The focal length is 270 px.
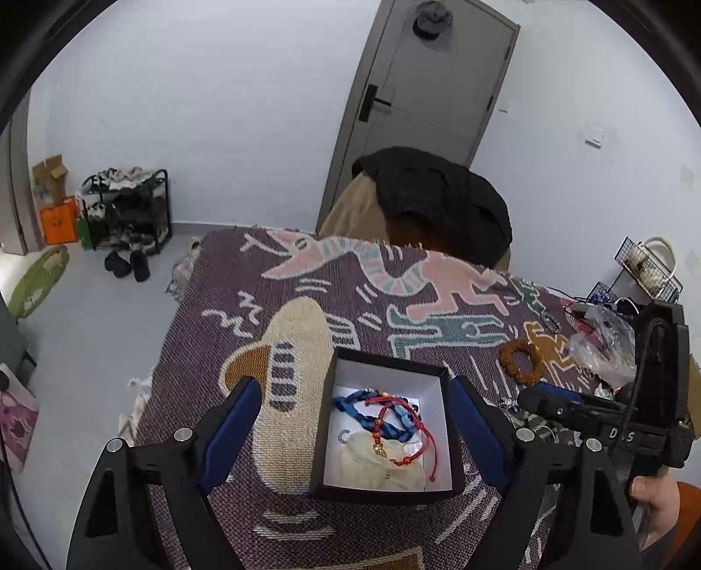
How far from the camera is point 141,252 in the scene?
120.3cm

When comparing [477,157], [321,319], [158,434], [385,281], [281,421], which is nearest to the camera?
[158,434]

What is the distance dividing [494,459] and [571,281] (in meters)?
1.176

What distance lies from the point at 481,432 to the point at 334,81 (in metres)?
1.612

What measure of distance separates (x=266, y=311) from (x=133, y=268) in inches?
56.69

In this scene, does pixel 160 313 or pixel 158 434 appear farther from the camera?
pixel 160 313

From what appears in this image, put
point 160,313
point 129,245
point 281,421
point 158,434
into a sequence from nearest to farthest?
point 158,434 → point 281,421 → point 160,313 → point 129,245

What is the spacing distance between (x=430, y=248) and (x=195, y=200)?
4.873 ft

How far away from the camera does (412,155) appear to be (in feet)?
2.039

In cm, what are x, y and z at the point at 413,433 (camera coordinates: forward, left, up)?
(22.5, -5.6, -11.8)

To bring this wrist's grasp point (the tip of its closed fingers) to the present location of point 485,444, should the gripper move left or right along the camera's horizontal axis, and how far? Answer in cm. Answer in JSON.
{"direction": "right", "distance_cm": 4.4}

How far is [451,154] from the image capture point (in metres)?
1.470

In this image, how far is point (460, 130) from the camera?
134.5 cm

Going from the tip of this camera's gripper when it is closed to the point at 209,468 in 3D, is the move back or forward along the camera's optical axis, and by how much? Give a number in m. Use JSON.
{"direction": "back", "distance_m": 0.070}

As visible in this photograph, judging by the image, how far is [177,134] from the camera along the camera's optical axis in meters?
1.085

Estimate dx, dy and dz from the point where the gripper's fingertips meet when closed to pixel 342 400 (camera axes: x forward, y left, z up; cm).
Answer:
(9.9, 0.9, -5.0)

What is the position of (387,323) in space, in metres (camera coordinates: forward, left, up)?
(0.340, -0.044, -0.024)

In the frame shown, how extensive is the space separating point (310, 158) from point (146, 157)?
42.07 inches

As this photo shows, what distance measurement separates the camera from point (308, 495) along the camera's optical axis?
0.557 feet

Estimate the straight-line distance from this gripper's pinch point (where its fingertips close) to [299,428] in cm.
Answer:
11.9

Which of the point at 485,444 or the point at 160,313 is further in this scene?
the point at 160,313

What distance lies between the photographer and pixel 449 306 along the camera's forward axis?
406 millimetres

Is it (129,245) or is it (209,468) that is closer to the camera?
(209,468)

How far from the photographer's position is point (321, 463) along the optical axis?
14.9cm

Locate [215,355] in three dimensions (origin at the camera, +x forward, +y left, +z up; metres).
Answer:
(0.238, 0.135, -0.049)

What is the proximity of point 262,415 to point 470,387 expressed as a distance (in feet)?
0.595

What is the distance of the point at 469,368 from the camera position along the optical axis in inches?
12.51
